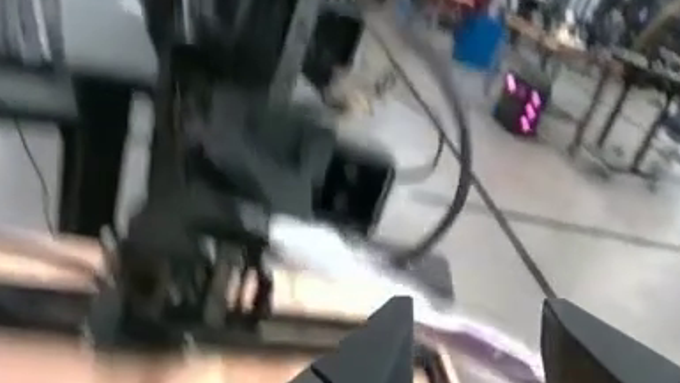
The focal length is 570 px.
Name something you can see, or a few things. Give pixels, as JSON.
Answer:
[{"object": "toothbrush", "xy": [468, 341]}]

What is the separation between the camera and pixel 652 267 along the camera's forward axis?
3.475 metres

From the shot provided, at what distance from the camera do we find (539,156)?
15.840 ft

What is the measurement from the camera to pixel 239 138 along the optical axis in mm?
272

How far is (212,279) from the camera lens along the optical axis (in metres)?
0.314

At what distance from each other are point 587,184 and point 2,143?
12.846 feet

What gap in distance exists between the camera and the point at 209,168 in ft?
0.915

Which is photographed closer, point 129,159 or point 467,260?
point 129,159

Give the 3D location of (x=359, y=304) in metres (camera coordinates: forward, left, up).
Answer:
(0.855, -0.031, -0.169)

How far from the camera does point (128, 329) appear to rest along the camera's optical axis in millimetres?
684

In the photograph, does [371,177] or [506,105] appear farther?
[506,105]

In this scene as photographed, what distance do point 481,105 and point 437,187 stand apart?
2.368m

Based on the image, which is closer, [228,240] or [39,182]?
[228,240]

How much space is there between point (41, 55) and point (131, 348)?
65.6cm

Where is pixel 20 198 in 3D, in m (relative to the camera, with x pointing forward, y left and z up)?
(2.287, 1.155, -0.031)

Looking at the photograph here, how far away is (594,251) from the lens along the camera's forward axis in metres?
3.445

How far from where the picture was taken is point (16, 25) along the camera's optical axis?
1192mm

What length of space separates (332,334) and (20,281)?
373 millimetres
